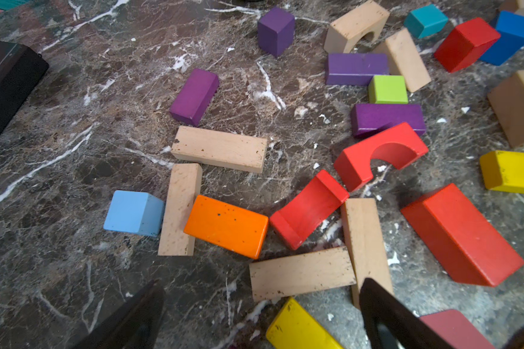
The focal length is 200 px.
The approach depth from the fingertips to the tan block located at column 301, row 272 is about 4 cm.
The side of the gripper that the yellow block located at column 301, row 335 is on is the right.
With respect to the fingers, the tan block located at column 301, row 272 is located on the right.
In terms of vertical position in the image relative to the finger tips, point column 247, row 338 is further down.
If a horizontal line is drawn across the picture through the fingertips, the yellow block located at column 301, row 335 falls below it.
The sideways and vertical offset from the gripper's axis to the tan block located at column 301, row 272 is 3 cm to the right and 4 cm down.
